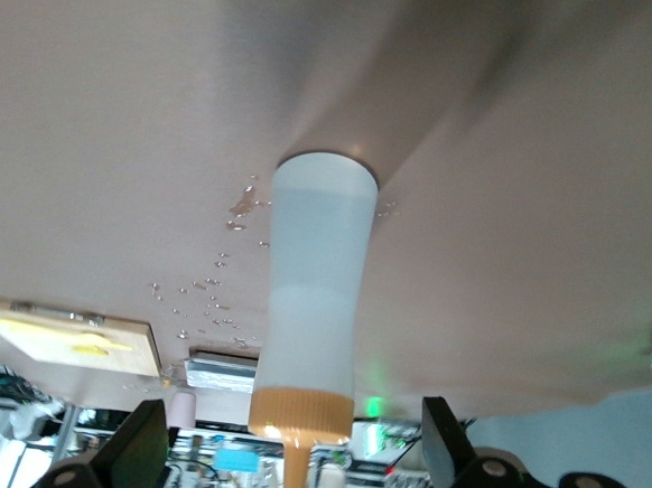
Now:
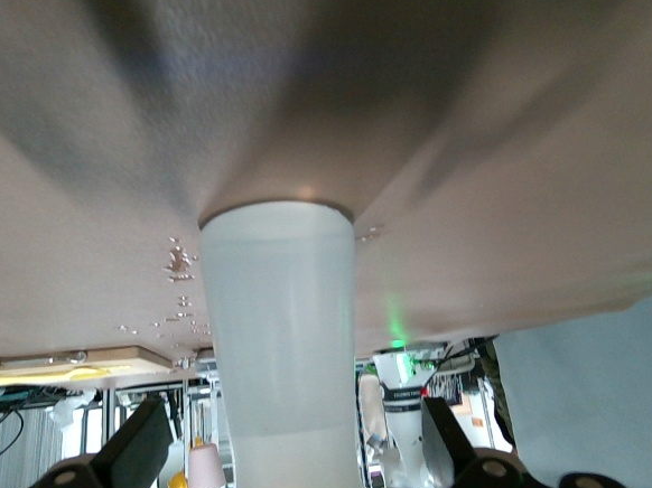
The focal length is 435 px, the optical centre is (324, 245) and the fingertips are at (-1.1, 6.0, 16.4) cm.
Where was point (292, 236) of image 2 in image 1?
[338, 189]
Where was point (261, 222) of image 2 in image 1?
[321, 170]
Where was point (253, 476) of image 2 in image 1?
[280, 329]
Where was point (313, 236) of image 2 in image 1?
[351, 193]
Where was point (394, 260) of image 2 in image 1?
[397, 253]
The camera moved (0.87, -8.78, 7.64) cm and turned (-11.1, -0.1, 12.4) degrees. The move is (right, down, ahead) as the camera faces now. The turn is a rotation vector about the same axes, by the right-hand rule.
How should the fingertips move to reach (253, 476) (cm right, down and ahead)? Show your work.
In image 1: (280, 329)
Lens distortion: small
Corrected for the turn = (280, 329) rotated by (11.1, 0.1, -12.4) degrees = (291, 252)
Disparity in y = 252 - 476 = -224 px
Pixels from centre = 252 - 245 = 7 px
Depth = (focal length * move down - pixels from centre * move ahead) / disparity = (435 * (-8.78) - 7 * 7.64) / (-224) = (-3819.3 - 53.48) / (-224) = -3872.78 / (-224) = 17.3 cm
Right of the camera = (x - centre x) * depth / focal length = (253 - 324) * 17.3 / 435 = -2.8 cm
Down from the camera = (y - centre y) * depth / focal length = (476 - 245) * 17.3 / 435 = 9.2 cm
Offset = (right, down, depth) - fingertips = (-2.8, 9.2, 17.3) - (-1.1, 6.0, 16.4) = (-1.7, 3.2, 0.9) cm
Between the fingers? no
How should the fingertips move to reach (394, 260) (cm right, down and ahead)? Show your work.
In image 1: (397, 253)
Lens distortion: small
Corrected for the turn = (397, 253) rotated by (11.1, 0.1, -12.4) degrees = (390, 152)
Disparity in y = 152 - 260 = -108 px
Pixels from centre = 152 - 245 = -93 px
Depth = (focal length * move down - pixels from centre * move ahead) / disparity = (435 * (-8.78) - (-93) * 7.64) / (-108) = (-3819.3 - (-710.52)) / (-108) = -3108.78 / (-108) = 28.8 cm
Right of the camera = (x - centre x) * depth / focal length = (394 - 324) * 28.8 / 435 = 4.6 cm
Down from the camera = (y - centre y) * depth / focal length = (260 - 245) * 28.8 / 435 = 1.0 cm
Offset = (right, down, depth) - fingertips = (4.6, 1.0, 28.8) - (-1.1, 6.0, 16.4) = (5.7, -5.0, 12.4) cm
Between the fingers? no
